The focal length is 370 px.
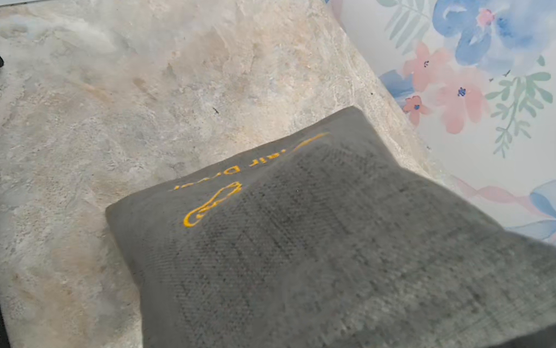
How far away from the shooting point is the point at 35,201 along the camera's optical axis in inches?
9.93

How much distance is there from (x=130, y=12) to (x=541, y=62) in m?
0.518

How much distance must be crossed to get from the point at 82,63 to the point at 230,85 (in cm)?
15.2

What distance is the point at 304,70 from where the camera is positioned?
49.4 cm

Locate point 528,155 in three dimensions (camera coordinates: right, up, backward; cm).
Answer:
(36.0, 2.4, -56.8)

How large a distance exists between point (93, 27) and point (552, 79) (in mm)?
563

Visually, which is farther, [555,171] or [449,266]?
[555,171]

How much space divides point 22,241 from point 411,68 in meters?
0.583

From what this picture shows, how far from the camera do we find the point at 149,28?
1.241 ft

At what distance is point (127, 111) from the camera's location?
323 millimetres

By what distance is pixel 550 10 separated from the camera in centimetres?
48.9

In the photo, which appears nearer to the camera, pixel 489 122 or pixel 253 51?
pixel 253 51

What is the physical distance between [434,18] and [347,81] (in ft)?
0.543

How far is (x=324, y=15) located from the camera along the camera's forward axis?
58.1 centimetres

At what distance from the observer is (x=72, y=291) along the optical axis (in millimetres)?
243

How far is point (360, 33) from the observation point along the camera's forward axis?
646 mm

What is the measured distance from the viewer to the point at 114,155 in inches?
11.77

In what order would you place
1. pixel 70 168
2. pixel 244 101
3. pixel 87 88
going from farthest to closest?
pixel 244 101
pixel 87 88
pixel 70 168

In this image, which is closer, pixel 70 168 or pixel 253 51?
pixel 70 168

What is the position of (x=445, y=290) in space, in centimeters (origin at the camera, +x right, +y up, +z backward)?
(3.6, -2.4, -8.2)

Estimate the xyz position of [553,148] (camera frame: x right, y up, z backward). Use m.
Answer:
(0.379, 0.033, -0.546)

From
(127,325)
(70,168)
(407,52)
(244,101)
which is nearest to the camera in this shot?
(127,325)
